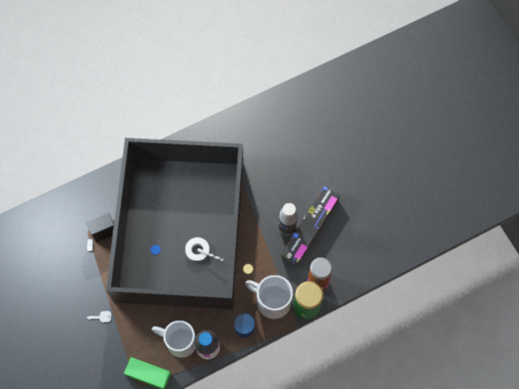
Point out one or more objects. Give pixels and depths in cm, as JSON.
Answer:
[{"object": "bottle", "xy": [288, 220], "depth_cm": 216.5}, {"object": "mug", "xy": [272, 296], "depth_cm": 220.8}]

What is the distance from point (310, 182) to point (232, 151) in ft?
0.752

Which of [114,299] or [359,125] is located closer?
[114,299]

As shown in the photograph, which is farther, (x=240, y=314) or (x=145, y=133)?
(x=145, y=133)

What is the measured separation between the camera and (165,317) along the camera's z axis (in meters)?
2.194

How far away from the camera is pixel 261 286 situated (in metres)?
2.156

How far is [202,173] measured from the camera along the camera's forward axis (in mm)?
2326

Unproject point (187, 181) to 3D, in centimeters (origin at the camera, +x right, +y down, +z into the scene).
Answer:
(-18.9, -3.3, 231.7)

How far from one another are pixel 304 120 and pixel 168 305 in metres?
0.620

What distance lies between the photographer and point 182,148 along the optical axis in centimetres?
225.5

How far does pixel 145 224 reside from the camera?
2276 millimetres

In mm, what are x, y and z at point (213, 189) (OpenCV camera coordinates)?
(-120, -14, 2310)

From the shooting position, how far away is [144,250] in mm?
2252

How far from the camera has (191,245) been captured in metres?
2.237

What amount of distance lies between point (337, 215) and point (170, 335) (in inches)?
20.71

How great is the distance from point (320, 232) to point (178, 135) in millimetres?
465

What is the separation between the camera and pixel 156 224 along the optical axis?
2276 mm
